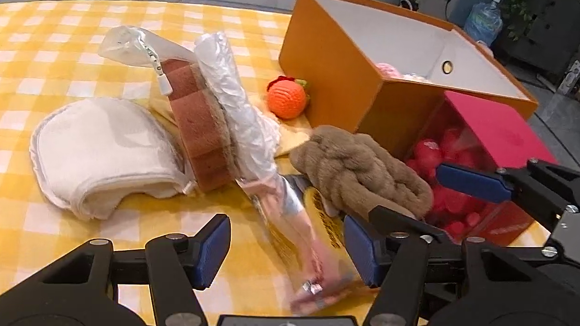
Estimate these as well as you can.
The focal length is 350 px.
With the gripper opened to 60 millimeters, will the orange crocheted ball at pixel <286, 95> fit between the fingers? Yes.
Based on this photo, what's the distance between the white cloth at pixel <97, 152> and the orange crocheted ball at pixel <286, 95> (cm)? 19.9 centimeters.
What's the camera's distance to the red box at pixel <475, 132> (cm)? 25.0 centimeters.
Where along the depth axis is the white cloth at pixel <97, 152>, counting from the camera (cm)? 26.8 centimeters.
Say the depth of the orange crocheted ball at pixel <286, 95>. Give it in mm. 367 millimeters.
